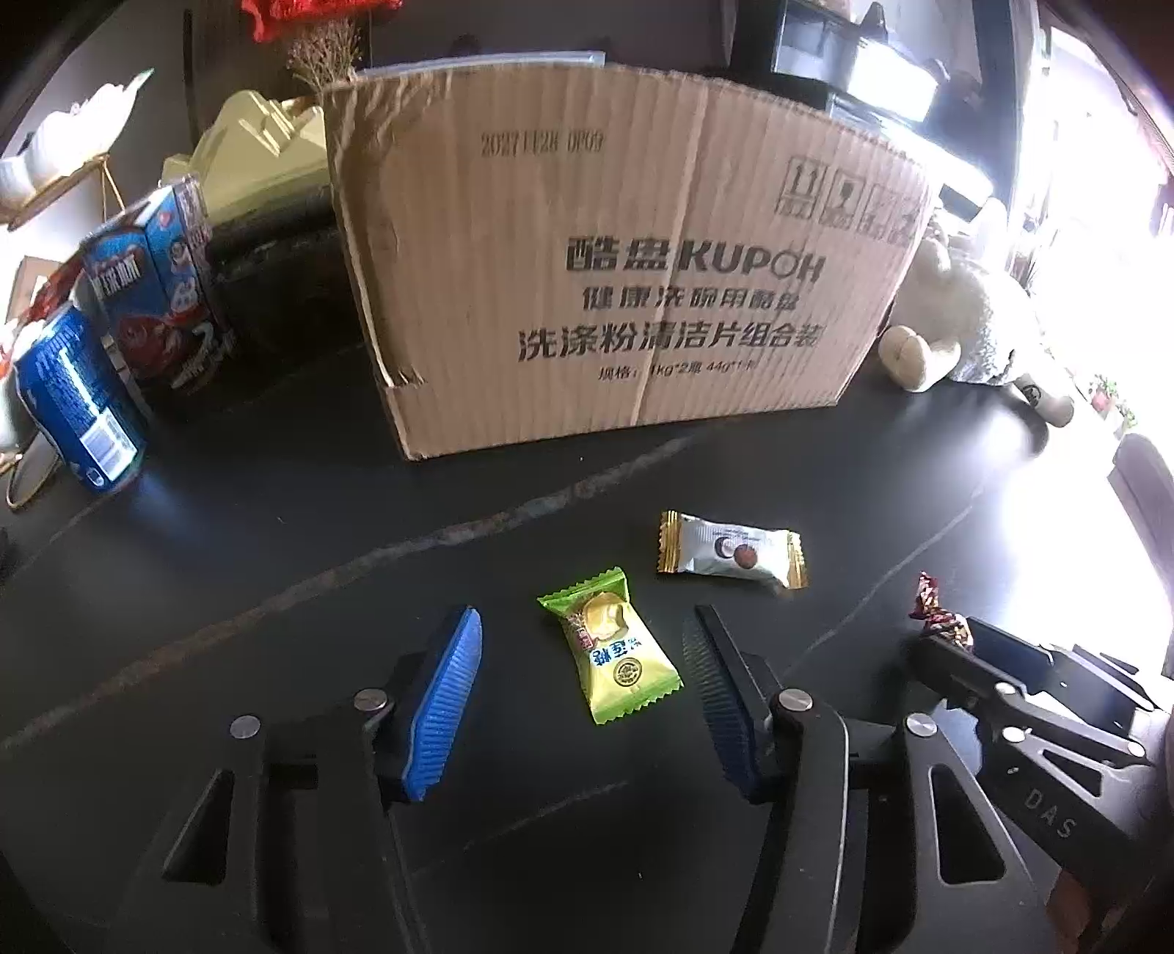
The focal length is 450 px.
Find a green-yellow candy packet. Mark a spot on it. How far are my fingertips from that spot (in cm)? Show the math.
Where the fingertips would meet: at (580, 616), depth ≈ 13.1 cm
Green-yellow candy packet: at (625, 671), depth ≈ 13.2 cm
Forward = object depth − fingertip depth = 13.2 − 13.1 = 0.1 cm
Right of the fingertips ≈ 1.4 cm
Down from the fingertips ≈ 1.8 cm
Distance = √(forward² + right² + down²) = √(0.1² + 1.4² + 1.8²) = 2.3 cm
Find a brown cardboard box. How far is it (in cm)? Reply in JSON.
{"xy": [572, 249], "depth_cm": 12.2}
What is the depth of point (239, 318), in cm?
21.0
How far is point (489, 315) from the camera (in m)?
0.134
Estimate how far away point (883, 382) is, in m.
0.253
